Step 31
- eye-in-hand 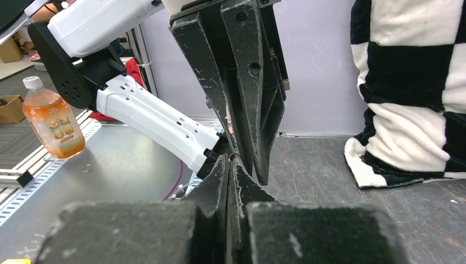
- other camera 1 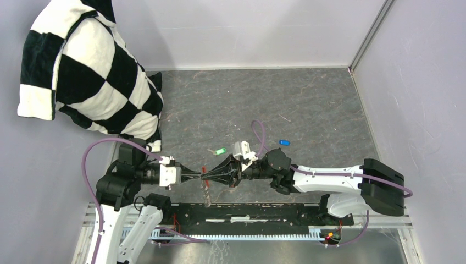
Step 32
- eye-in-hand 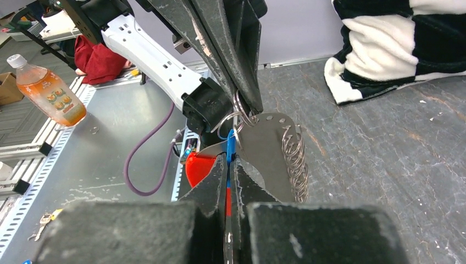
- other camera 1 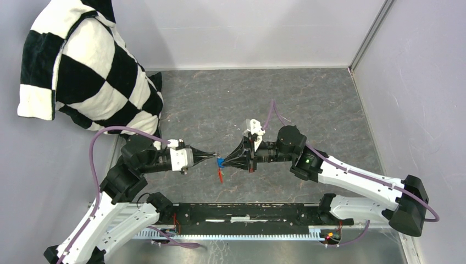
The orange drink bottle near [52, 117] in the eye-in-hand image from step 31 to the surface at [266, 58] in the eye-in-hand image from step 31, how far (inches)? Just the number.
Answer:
22.1
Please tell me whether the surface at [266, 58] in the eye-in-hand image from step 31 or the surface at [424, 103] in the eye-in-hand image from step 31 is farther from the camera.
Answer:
surface at [424, 103] in the eye-in-hand image from step 31
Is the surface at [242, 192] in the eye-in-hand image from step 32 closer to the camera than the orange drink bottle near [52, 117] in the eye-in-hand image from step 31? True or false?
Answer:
true
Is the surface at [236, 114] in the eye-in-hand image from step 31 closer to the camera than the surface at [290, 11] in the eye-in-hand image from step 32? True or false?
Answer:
true
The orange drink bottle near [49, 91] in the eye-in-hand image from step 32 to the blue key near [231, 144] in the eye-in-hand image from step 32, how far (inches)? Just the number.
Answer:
24.6
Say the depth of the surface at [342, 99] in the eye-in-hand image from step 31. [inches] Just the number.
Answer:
24.4
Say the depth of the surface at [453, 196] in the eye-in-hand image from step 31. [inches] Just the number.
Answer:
17.7
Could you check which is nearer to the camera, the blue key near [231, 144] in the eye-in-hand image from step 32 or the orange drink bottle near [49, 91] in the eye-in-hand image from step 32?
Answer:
blue key
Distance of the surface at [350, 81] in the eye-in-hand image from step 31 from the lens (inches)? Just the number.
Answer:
23.3
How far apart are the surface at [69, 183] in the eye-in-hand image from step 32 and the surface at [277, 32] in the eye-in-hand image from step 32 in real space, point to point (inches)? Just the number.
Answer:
25.3
